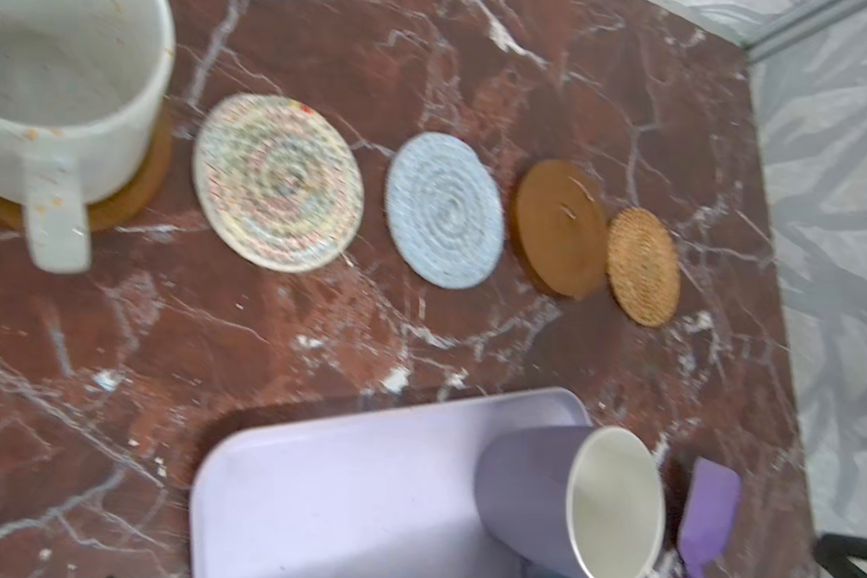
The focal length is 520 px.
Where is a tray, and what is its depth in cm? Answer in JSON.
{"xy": [350, 561], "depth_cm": 31.3}
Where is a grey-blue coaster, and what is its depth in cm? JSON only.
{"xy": [442, 202], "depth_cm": 37.8}
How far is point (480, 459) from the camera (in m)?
0.370
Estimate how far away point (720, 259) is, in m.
0.571
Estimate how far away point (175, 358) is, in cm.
28.1
